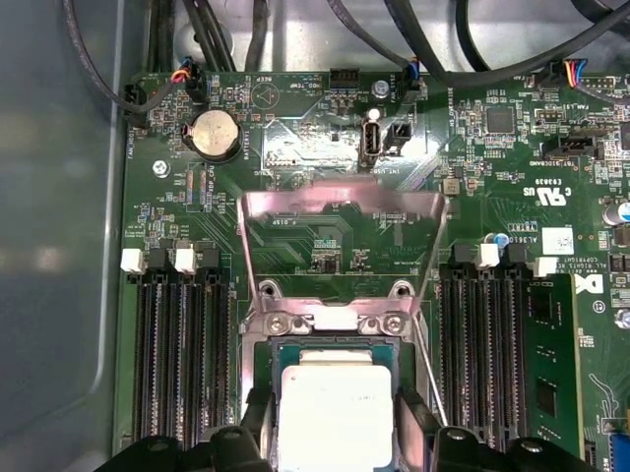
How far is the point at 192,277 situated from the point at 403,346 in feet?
0.293

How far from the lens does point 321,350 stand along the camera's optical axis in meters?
0.152

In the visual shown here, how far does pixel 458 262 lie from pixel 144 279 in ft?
0.401

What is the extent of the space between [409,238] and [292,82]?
8.5cm

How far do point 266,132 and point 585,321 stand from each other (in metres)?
0.156

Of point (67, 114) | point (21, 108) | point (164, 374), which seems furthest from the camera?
point (164, 374)

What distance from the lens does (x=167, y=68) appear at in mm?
187

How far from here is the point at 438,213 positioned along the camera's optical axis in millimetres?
165

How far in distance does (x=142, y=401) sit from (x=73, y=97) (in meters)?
0.119

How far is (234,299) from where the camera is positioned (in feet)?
0.531

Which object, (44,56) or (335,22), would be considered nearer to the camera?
(44,56)

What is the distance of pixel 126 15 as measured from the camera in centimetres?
17.2

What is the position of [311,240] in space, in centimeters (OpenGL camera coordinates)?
(-0.1, 0.0, -16.4)

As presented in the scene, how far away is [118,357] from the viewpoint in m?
0.159

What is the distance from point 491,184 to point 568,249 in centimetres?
4.2

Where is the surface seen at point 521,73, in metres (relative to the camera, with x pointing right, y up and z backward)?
(0.088, 0.070, -0.163)

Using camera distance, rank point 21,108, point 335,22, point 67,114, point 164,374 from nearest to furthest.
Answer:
point 21,108 < point 67,114 < point 164,374 < point 335,22

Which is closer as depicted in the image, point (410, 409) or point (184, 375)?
point (410, 409)

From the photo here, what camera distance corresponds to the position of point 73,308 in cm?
13.7

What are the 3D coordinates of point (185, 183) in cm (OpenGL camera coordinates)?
(-5.5, 2.4, -16.7)

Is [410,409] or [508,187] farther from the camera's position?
[508,187]

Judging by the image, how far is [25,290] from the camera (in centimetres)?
11.4

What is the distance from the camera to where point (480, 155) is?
0.549 feet
